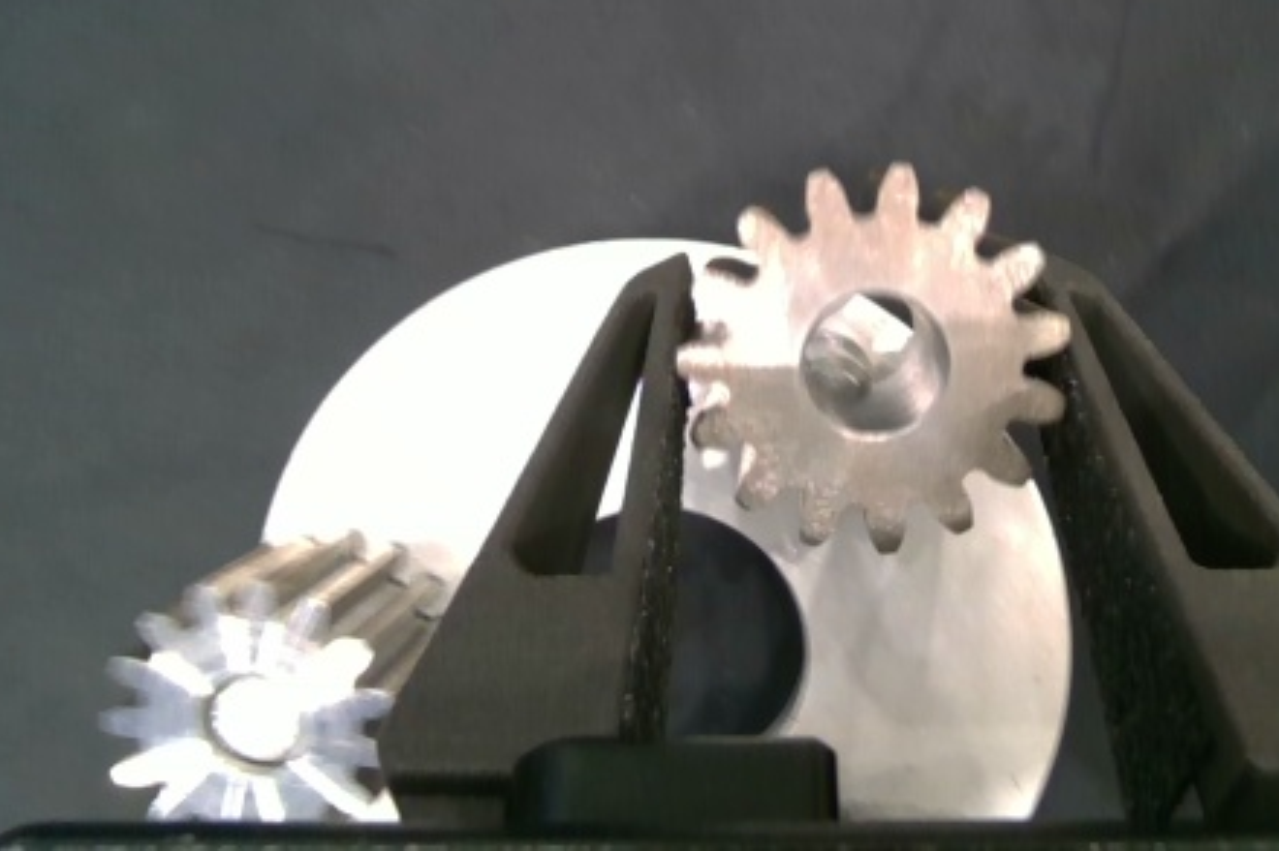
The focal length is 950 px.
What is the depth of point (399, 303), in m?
0.161
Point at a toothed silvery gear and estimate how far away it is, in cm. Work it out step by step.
Position in the image: (899, 286)
Edges: (796, 497), (971, 189)
Apparent span = √((971 - 796)² + (497 - 189)²) = 354 px
True span ≈ 3.7 cm
Depth = focal length × true span / apparent span = 950 × 3.7 / 354 = 9.9 cm
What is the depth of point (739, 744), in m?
0.062
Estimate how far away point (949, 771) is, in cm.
15.6
